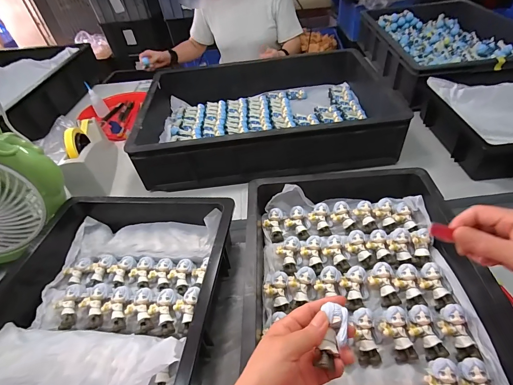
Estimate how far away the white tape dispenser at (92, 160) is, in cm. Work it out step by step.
Edges: (90, 119), (90, 196)
Real span ~ 18.3 cm
Span in pixels = 196 - 119 = 77 px
Focal length ~ 290 px
Distance from the camera = focal length * real span / span in pixels = 290 * 18.3 / 77 = 68.9 cm
